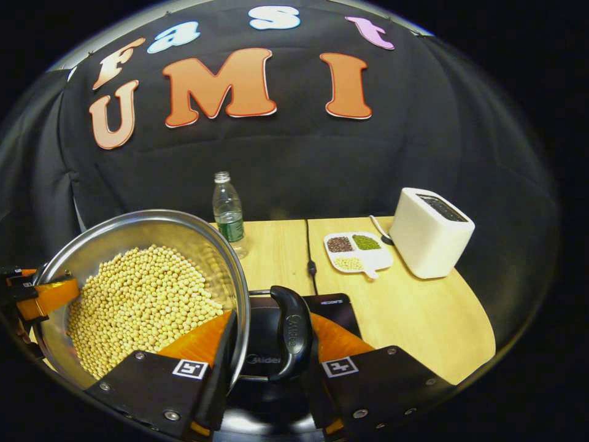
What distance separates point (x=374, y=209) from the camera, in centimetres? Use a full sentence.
The camera is separated from point (x=374, y=209) by 72.5 cm.
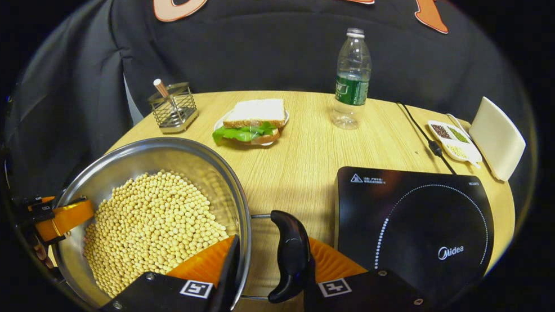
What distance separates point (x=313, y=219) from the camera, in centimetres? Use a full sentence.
The camera is separated from point (x=313, y=219) by 20.8 cm.
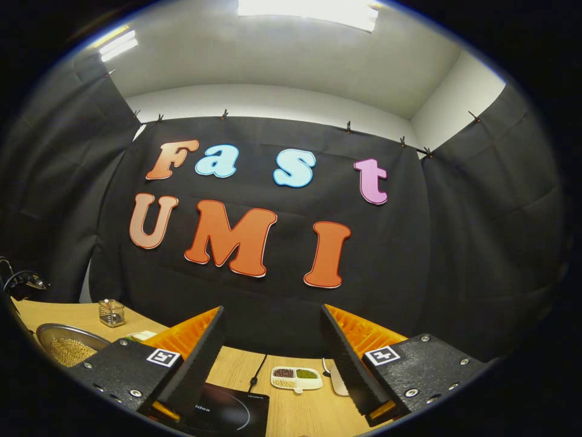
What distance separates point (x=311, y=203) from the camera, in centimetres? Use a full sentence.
The camera is separated from point (x=311, y=203) by 78.2 cm.
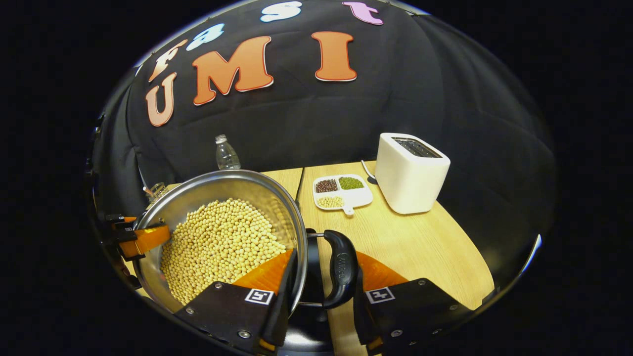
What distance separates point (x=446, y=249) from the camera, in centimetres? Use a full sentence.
The camera is separated from point (x=446, y=249) by 25.2 cm.
